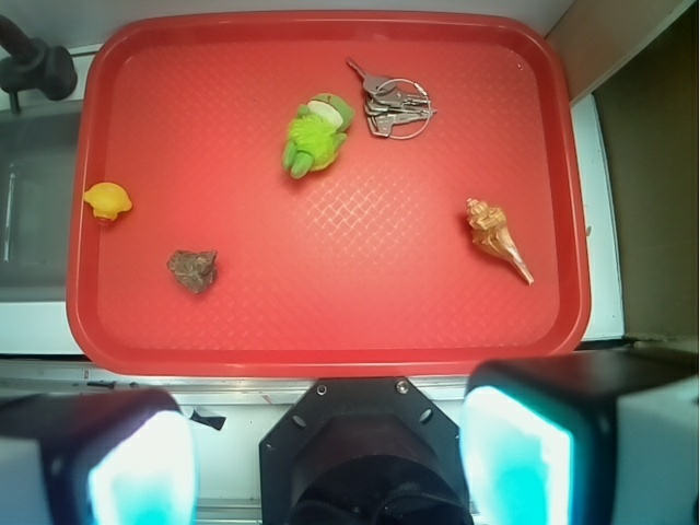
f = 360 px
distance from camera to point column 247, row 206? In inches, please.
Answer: 11.5 inches
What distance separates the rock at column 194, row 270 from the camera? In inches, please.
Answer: 10.1 inches
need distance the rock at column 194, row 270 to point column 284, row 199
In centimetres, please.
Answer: 9.1 centimetres
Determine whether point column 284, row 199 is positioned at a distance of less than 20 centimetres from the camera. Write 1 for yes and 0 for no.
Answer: 0
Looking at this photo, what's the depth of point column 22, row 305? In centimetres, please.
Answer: 28.4 centimetres
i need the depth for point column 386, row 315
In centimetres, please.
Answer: 28.6 centimetres
